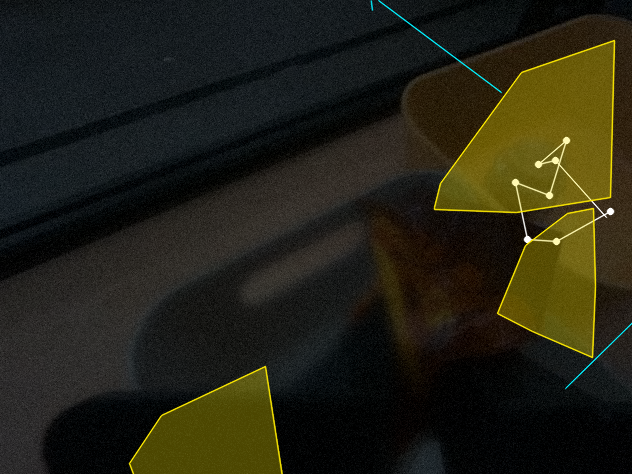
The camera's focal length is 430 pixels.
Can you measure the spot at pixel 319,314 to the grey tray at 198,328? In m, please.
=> 0.065 metres
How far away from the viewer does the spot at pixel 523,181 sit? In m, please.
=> 0.208 metres
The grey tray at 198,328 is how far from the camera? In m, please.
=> 0.161 metres
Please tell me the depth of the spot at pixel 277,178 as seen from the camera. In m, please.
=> 0.284 metres
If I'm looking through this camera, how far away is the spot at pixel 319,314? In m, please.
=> 0.208 metres
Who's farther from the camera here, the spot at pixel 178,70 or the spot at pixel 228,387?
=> the spot at pixel 178,70
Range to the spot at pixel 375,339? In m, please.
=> 0.077 metres
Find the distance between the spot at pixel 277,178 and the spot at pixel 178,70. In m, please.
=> 1.673 metres
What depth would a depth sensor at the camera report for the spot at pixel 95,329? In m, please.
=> 0.224 metres
